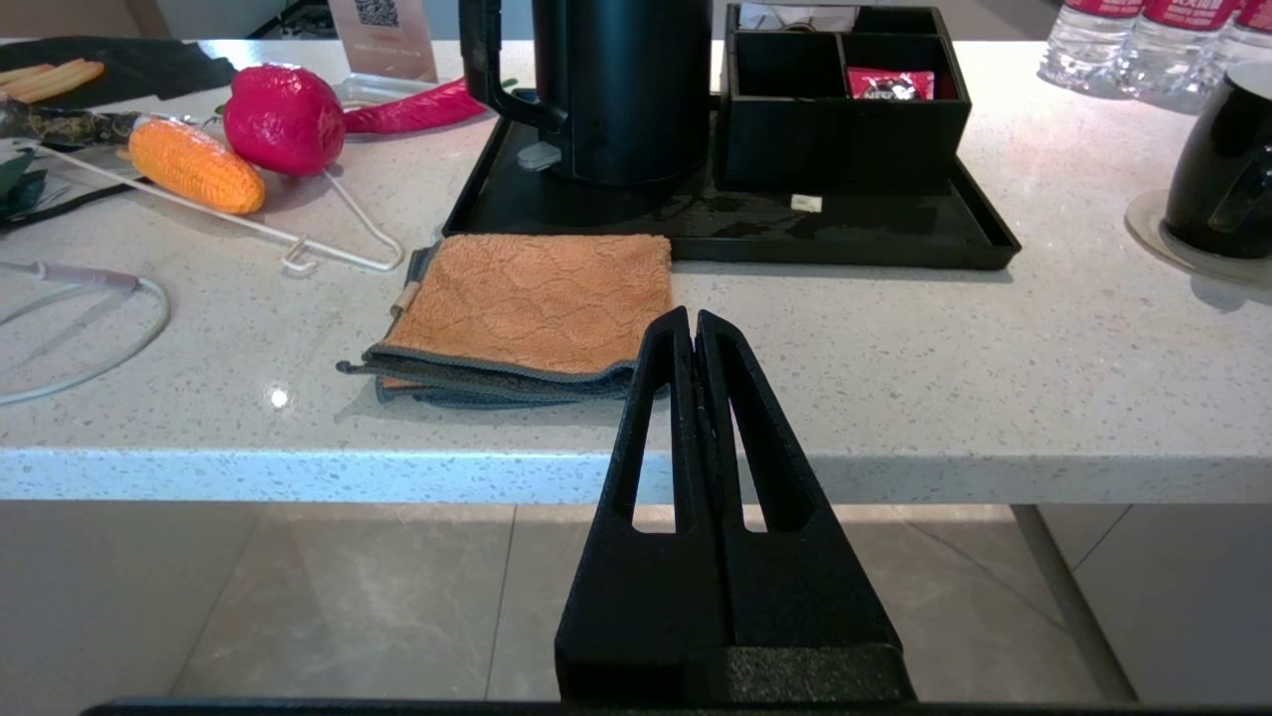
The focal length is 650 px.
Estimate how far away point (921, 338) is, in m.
0.36
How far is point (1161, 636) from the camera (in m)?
0.96
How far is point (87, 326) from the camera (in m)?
0.36
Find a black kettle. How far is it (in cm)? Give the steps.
Position in the image: (620, 110)
Edges: (469, 92), (709, 92)
Apparent span = 709 - 469 = 240 px
True span ≈ 17.0 cm
Depth = focal length * true span / apparent span = 650 * 17.0 / 240 = 46.0 cm
